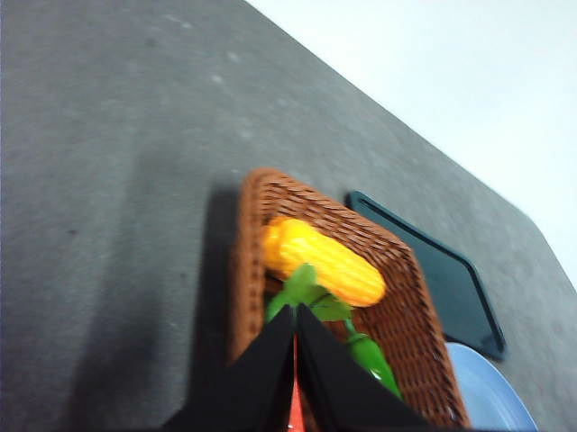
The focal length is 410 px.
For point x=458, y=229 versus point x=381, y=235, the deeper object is point x=458, y=229.
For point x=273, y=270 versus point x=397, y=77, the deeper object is point x=397, y=77.
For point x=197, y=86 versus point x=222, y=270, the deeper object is point x=197, y=86.
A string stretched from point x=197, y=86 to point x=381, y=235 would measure 248 mm.
